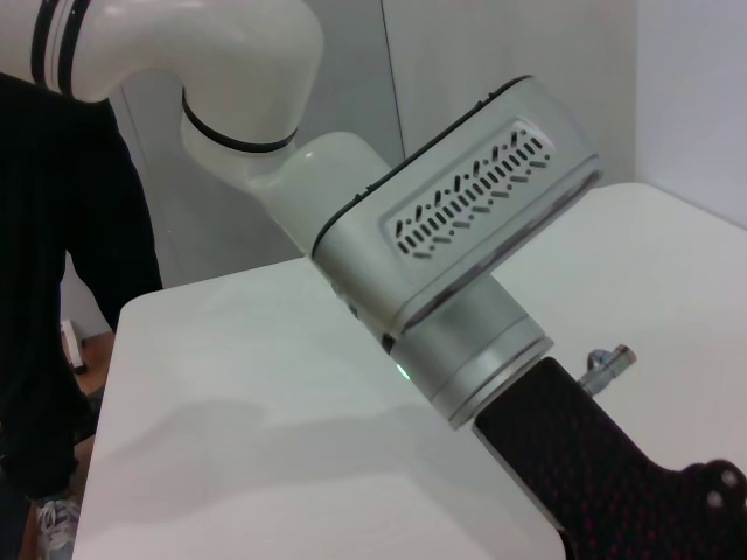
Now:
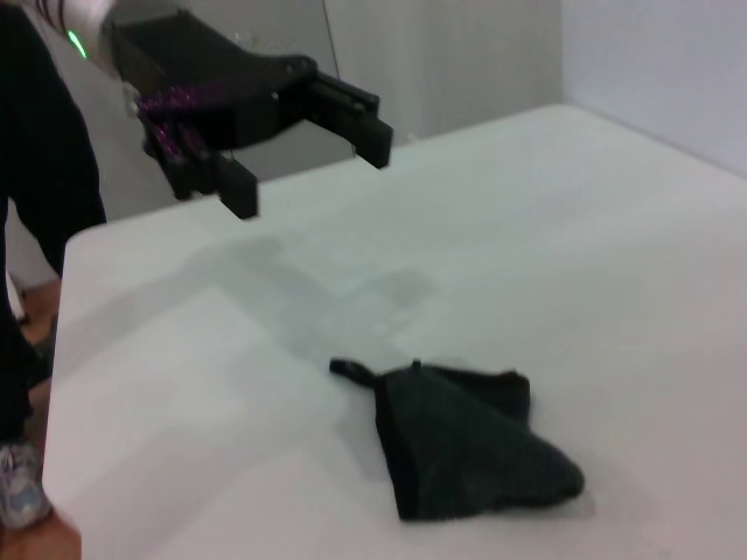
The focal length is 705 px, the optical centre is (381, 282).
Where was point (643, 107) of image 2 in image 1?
[724, 191]
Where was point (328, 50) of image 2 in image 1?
[391, 117]
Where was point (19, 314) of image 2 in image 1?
[76, 363]
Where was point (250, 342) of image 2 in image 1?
[296, 429]
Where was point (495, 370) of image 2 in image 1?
hidden
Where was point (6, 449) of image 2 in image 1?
[50, 503]
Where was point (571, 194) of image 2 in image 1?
[646, 281]
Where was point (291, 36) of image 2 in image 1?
[355, 103]
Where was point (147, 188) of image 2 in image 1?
[208, 245]
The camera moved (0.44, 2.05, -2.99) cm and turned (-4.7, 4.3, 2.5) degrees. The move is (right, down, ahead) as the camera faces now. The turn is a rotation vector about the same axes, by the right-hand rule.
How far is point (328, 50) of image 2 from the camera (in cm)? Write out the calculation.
Same point in image 1: (391, 117)
Lens distortion: small
Corrected for the turn = (391, 117) rotated by (4.7, -4.3, -2.5) degrees = (329, 55)
Disparity in y = 55 - 50 = 5 px, too small to triangulate
Depth ≈ 211.8 cm
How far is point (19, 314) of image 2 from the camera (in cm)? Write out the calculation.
Same point in image 1: (76, 363)
Lens distortion: small
Corrected for the turn = (76, 363) rotated by (4.7, -4.3, -2.5) degrees = (16, 321)
Disparity in y = 321 - 314 = 7 px, too small to triangulate
Depth ≈ 210.4 cm
